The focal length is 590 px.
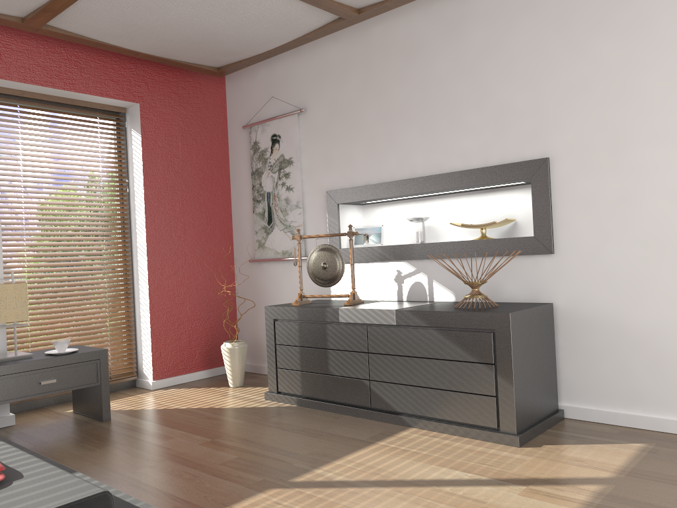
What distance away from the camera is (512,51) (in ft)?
10.6

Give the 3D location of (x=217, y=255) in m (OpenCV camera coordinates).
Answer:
(-0.98, 0.01, 4.77)

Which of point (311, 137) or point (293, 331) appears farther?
point (311, 137)

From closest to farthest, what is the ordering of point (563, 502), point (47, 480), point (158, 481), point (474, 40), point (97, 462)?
point (47, 480), point (563, 502), point (158, 481), point (97, 462), point (474, 40)

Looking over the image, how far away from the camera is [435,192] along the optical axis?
3.61 m

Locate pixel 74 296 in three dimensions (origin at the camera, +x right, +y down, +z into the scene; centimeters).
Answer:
(-183, 29, 406)

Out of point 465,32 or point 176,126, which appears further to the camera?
point 176,126

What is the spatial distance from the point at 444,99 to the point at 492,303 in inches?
49.2

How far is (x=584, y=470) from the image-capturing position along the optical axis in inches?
92.2

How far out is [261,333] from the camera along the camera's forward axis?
4.69 meters

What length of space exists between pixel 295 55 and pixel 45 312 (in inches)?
99.0

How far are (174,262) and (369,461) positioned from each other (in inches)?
98.6

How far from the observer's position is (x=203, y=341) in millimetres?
4637

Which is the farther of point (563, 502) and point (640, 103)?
point (640, 103)

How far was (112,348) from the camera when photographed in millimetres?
4262

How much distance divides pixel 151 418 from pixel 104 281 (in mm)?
1233

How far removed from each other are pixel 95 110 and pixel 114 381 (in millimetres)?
1971

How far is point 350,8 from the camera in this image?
3492 millimetres

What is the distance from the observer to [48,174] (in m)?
4.04

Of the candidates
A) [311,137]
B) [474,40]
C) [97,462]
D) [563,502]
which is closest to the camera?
[563,502]

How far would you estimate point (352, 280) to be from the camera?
365 cm

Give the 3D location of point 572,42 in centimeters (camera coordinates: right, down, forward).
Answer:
(120, -108, 300)

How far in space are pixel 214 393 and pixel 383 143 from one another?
206 centimetres
